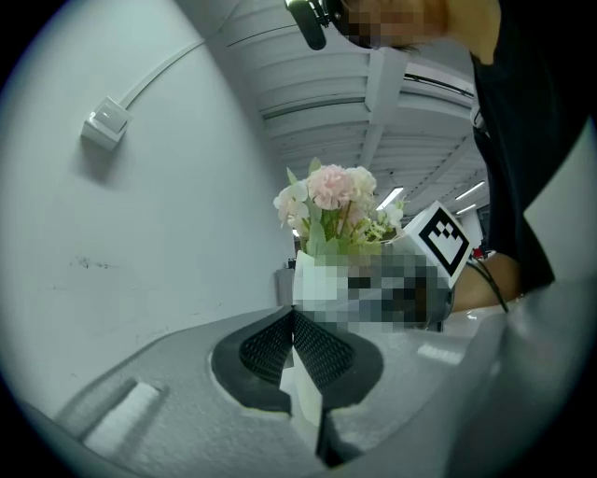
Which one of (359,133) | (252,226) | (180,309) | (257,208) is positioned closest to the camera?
(180,309)

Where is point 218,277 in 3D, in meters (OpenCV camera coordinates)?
(-0.292, 0.145, 0.476)

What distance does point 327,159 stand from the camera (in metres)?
1.966

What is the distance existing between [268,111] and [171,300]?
1.666 meters

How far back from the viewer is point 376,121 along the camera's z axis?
1.069m

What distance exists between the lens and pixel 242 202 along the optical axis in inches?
28.44

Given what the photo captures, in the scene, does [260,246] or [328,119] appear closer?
[260,246]

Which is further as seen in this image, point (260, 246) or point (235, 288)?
point (260, 246)

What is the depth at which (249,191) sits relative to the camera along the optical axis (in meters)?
0.820

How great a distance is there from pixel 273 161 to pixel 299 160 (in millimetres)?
644

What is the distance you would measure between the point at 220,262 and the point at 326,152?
2013mm

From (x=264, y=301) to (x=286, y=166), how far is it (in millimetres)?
1953

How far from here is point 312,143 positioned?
5.371 ft

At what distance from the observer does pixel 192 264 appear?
370 millimetres

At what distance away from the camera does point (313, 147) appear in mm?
1723

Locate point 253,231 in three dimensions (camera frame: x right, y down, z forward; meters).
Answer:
(-0.260, -0.041, 0.810)

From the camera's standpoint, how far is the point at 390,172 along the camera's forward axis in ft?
7.676
